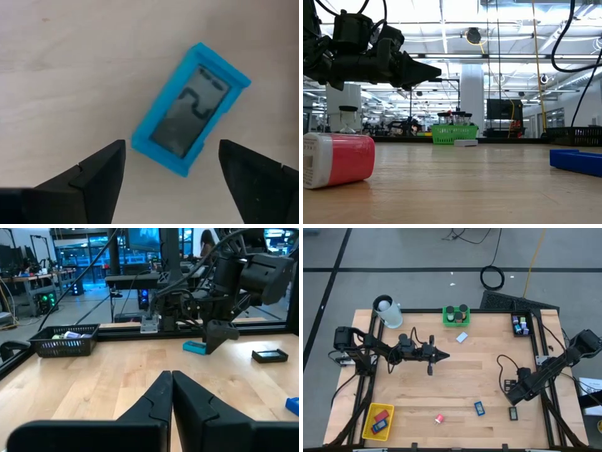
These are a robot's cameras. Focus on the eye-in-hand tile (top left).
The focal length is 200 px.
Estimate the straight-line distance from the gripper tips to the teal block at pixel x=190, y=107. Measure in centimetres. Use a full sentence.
Measured from the fingertips, the teal block at pixel x=190, y=107 is 2.4 centimetres away.
